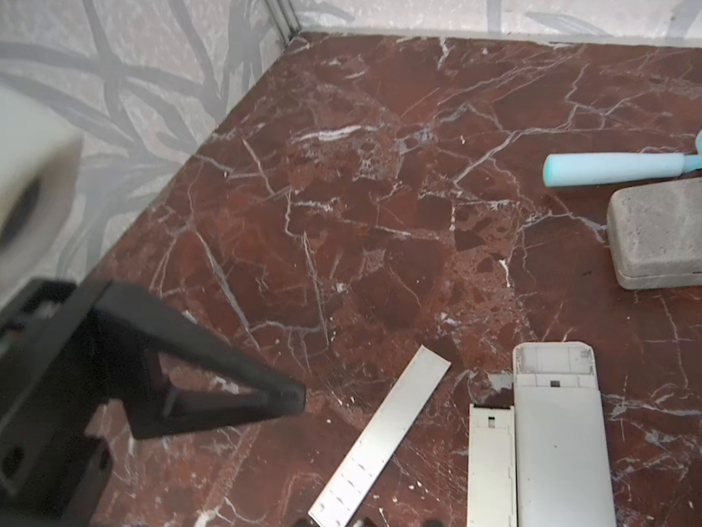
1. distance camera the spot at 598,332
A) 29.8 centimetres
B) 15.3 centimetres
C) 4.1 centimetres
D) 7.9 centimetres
A
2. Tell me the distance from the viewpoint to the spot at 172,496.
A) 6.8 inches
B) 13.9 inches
B
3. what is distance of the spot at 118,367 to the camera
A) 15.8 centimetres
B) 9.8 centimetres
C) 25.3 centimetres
A
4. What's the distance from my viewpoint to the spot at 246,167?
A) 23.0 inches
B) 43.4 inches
A
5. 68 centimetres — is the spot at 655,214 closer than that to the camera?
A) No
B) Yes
B
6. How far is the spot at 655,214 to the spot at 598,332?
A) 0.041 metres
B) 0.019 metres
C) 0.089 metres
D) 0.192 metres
C
